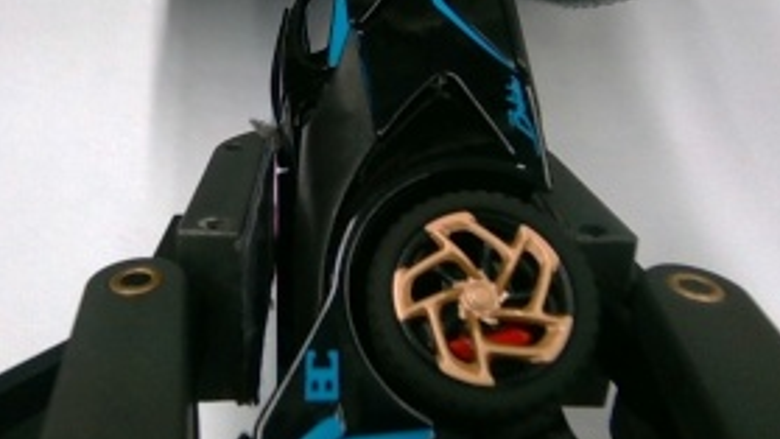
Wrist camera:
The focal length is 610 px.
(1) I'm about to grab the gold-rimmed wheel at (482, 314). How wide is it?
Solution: 2.3 centimetres
